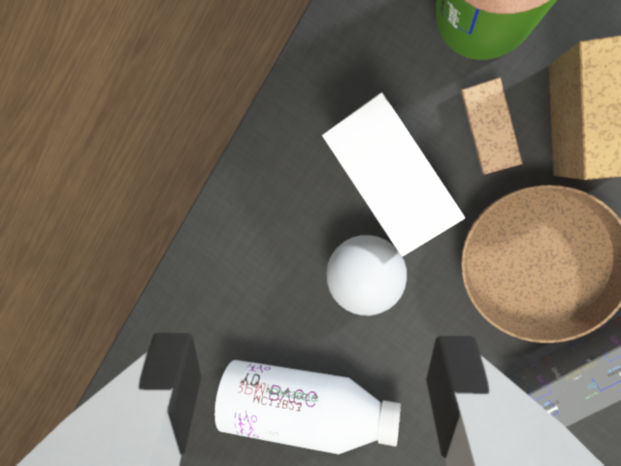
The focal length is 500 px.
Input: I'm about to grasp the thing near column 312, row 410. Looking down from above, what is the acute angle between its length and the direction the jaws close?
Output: about 3°
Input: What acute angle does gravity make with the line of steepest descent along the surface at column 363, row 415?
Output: about 45°
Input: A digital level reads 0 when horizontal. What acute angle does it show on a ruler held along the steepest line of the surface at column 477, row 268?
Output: about 0°
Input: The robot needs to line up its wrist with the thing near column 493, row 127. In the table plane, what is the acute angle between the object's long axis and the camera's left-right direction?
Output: about 73°
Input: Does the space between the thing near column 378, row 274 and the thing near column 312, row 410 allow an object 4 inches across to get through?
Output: no
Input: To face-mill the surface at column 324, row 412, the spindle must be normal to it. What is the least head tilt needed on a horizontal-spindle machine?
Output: about 62°
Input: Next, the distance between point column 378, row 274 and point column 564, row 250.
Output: about 5 inches
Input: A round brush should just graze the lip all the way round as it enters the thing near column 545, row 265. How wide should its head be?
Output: about 4 inches
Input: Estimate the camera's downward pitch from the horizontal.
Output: about 75°
